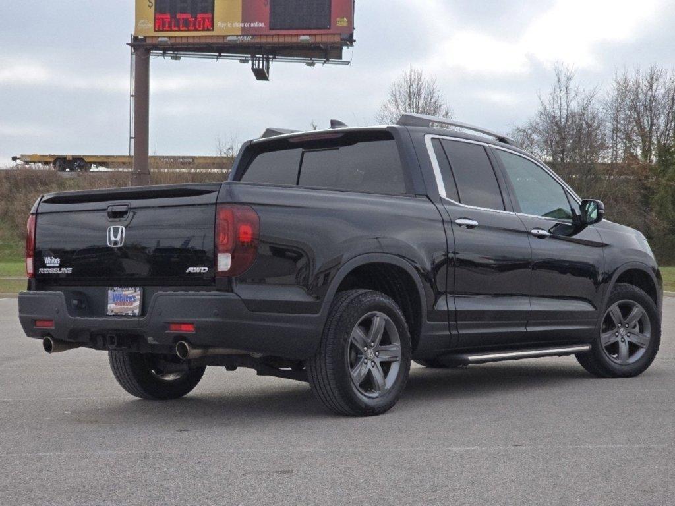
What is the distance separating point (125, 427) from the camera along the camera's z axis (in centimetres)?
625

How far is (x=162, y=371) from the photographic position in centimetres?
756

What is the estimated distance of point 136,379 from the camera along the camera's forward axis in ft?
24.2

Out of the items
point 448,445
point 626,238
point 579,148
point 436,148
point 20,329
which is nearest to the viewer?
point 448,445

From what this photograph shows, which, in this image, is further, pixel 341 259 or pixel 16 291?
pixel 16 291

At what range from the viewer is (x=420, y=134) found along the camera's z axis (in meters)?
7.36

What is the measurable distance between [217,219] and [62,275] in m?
1.35

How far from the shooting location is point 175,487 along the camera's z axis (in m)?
4.54

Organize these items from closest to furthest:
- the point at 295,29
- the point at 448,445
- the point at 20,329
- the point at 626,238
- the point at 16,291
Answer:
the point at 448,445 → the point at 626,238 → the point at 20,329 → the point at 16,291 → the point at 295,29

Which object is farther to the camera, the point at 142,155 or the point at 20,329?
the point at 142,155

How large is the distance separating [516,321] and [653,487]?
314 cm

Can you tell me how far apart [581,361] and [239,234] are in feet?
13.2

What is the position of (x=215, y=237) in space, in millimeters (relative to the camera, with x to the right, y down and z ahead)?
(-701, -89, 5832)

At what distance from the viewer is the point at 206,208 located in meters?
5.88

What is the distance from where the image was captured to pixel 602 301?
8500 millimetres

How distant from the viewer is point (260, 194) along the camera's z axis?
5.92 m

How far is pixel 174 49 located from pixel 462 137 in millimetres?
36536

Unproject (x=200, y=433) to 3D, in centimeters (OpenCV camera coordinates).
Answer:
(-81, 106, 596)

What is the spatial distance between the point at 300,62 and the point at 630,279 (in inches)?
1395

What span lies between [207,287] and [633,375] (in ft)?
14.5

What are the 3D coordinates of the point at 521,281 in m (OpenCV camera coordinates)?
(1.39, 0.22, 7.66)

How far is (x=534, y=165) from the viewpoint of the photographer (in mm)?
8391

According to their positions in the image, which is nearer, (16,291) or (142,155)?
(16,291)
